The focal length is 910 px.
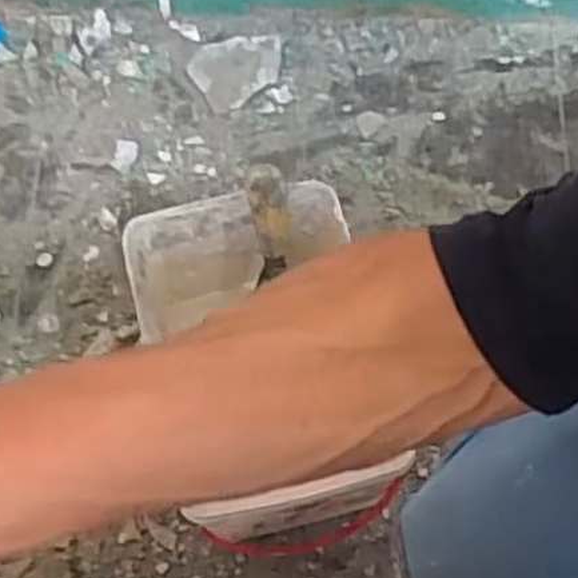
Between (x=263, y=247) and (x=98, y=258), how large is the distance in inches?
7.73

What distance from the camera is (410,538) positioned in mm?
498

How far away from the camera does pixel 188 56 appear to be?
0.953m

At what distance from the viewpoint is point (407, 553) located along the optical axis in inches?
19.56

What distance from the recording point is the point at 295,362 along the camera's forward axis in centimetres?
36.4

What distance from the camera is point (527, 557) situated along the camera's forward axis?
464mm

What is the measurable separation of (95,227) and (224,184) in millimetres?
125

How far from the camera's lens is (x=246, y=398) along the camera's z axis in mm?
356

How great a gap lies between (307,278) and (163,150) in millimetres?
538

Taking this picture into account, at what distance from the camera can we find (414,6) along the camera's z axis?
95.4 centimetres

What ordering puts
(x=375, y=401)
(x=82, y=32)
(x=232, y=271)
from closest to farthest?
(x=375, y=401) < (x=232, y=271) < (x=82, y=32)

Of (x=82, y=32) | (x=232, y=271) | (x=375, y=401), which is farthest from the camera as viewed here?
(x=82, y=32)

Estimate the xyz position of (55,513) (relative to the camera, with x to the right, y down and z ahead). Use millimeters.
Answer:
(-86, 84, 339)

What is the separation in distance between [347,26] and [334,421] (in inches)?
26.67

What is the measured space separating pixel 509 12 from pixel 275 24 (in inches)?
9.34

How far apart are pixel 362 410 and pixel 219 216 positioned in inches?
14.71

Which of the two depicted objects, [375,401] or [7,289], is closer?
[375,401]

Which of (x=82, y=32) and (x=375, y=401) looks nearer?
(x=375, y=401)

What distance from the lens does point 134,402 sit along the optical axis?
13.65 inches

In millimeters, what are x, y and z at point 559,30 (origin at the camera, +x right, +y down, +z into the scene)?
(280, -263, 958)

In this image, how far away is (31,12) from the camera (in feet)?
3.184

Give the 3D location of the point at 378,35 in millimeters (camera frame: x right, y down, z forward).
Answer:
(93, -254, 961)

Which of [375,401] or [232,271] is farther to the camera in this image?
[232,271]
